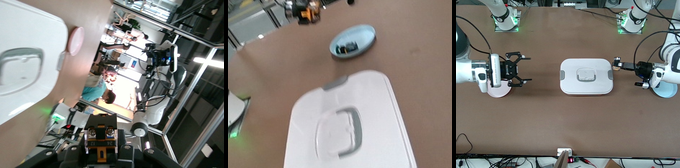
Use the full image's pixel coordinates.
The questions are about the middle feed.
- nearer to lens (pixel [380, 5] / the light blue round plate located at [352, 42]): light blue round plate located at [352, 42]
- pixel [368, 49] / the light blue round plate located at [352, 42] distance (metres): 0.084
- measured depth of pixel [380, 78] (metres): 0.591
